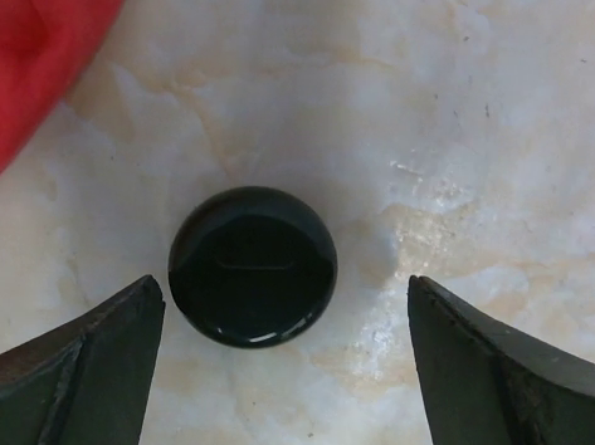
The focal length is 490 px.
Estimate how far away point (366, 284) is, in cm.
16.3
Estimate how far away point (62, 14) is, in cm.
12.0
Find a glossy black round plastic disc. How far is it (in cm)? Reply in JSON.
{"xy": [253, 267], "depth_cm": 13.8}
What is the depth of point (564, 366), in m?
0.09
